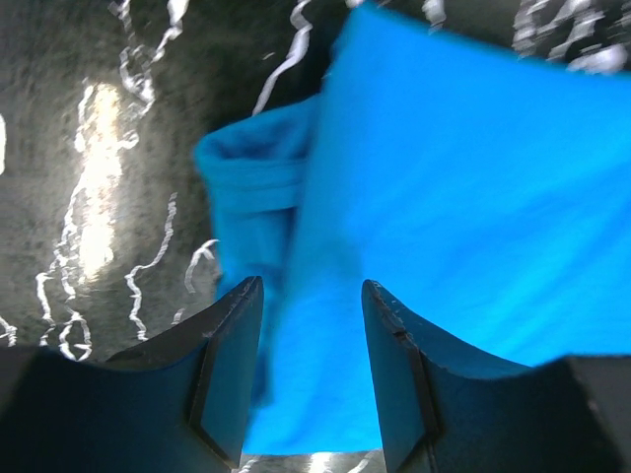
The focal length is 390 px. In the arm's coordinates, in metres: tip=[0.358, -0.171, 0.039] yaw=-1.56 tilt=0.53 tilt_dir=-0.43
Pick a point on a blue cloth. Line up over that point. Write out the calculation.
Blue cloth: pixel (467, 171)
Spot straight below the gripper: (307, 279)
Gap right in the picture ≈ 0.067 m
Gap up in the picture ≈ 0.042 m
Picture right, in the arm's axes = (cos(yaw), sin(yaw)) = (cos(-1.56), sin(-1.56)) = (0.011, -1.000)
Picture up, in the arm's axes = (-sin(yaw), cos(yaw)) = (1.000, 0.011)
Move = gap right × picture right + gap up × picture up = 0.067 × (0.011, -1.000) + 0.042 × (1.000, 0.011) = (0.043, -0.067) m
Goal = tip + move = (0.358, -0.171) + (0.043, -0.067) = (0.401, -0.238) m
Distance to move = √(0.043² + (-0.067)²) = 0.080 m
Already lined up (within 0.02 m)? 0.080 ≥ 0.02, so no
